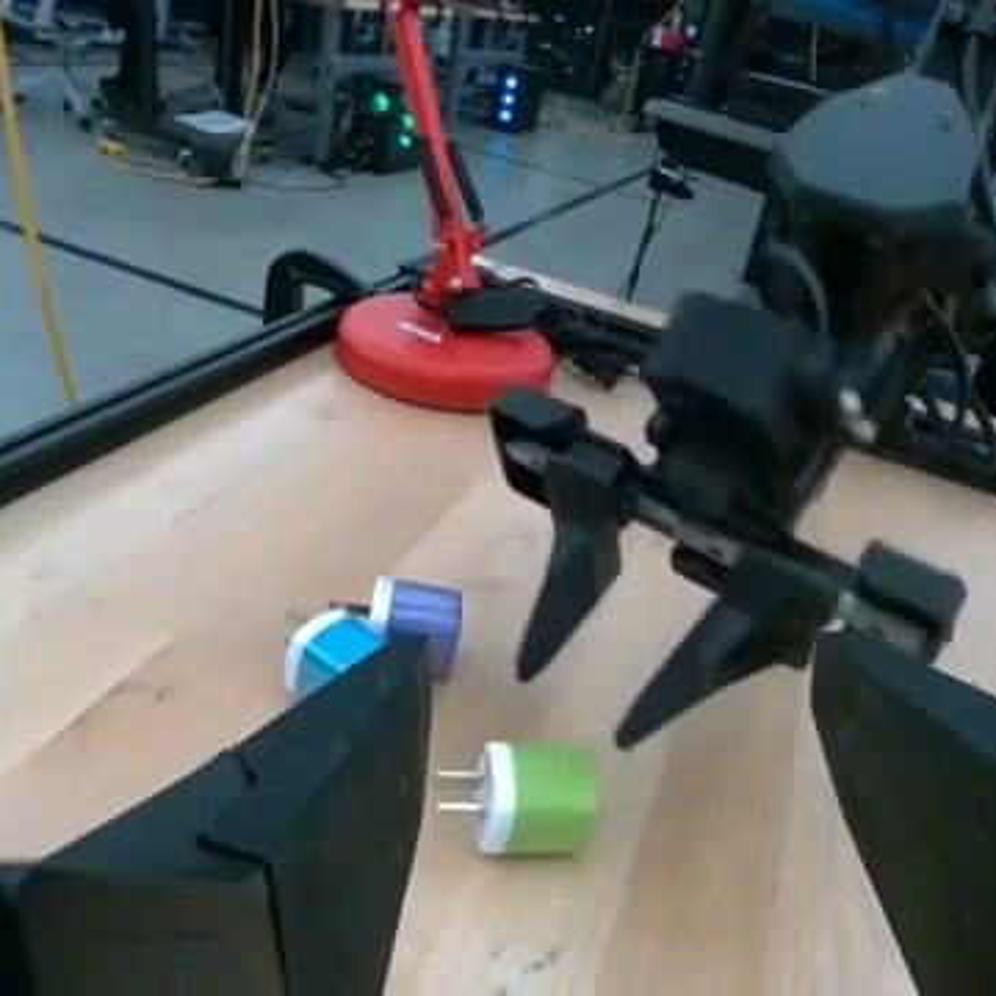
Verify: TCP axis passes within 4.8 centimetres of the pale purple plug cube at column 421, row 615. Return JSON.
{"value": false}
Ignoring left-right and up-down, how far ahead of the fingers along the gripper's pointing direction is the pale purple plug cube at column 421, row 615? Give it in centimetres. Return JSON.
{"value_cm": 21}
